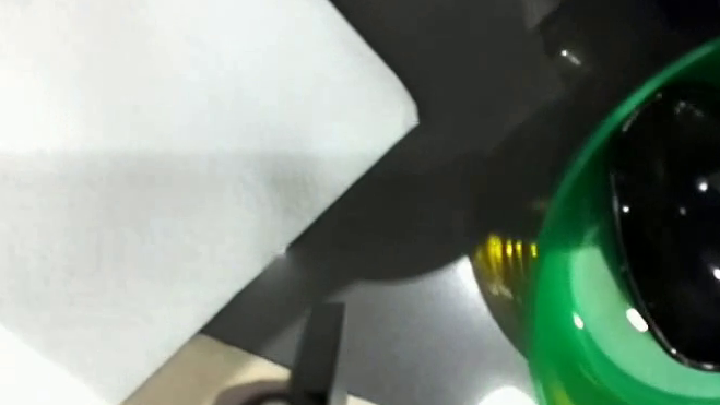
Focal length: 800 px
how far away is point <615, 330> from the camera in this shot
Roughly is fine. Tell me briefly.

Its depth is about 0.21 m.

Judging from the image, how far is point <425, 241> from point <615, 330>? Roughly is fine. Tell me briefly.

Straight line: 0.06 m.

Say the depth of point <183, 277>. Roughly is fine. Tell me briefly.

Its depth is about 0.21 m.

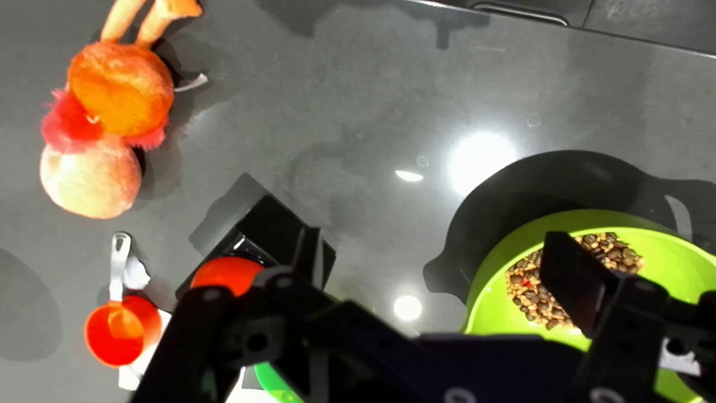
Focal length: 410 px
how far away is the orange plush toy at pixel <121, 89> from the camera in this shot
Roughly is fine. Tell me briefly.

Its depth is about 0.33 m.

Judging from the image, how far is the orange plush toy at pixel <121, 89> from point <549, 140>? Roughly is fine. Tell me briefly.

Straight line: 0.35 m.

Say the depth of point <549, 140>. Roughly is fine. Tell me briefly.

Its depth is about 0.34 m.

